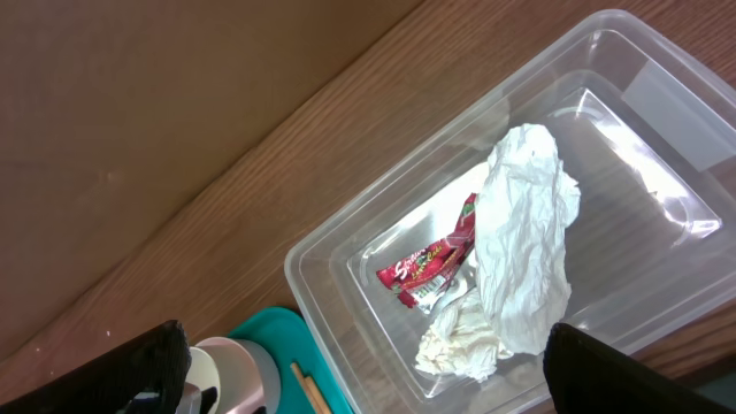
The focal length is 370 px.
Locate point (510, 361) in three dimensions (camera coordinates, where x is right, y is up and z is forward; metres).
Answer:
(0.122, -0.131, 0.311)

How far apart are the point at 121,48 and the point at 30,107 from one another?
0.086 meters

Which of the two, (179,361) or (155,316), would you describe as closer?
(179,361)

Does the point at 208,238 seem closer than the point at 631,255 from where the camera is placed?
No

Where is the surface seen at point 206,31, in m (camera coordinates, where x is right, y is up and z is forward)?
(-0.135, 0.148, 0.316)

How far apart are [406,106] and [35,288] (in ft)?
1.763

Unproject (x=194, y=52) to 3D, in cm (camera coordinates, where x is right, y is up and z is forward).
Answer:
(-14.9, 13.4, 32.6)

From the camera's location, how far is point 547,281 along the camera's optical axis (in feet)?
0.954

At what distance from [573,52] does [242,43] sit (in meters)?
0.281

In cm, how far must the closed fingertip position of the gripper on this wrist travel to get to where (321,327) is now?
22.1

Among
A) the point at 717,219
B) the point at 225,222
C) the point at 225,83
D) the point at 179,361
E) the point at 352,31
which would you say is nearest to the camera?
the point at 179,361

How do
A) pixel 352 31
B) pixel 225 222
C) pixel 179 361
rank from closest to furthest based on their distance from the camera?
pixel 179 361 < pixel 352 31 < pixel 225 222

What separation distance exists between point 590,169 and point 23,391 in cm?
85.6

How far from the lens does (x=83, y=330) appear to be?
55.8cm

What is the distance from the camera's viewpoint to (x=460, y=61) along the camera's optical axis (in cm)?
39.4

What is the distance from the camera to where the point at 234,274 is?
46.7cm

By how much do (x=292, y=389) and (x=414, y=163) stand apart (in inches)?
11.34

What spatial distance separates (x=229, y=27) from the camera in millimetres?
323

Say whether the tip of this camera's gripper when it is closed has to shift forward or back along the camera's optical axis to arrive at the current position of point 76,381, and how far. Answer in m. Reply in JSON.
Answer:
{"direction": "back", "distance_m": 0.032}

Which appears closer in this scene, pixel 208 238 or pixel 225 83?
pixel 225 83

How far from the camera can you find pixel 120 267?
1.787 ft

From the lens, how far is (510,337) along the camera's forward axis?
295 mm

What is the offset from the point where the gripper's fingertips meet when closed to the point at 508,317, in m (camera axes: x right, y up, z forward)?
(0.114, -0.054, 0.199)

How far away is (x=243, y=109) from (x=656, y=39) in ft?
1.215

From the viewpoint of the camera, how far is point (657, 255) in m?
0.305

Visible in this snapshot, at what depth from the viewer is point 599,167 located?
32.9cm

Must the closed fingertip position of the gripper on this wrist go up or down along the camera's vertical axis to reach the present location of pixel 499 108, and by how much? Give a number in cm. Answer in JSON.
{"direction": "up", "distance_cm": 11.4}
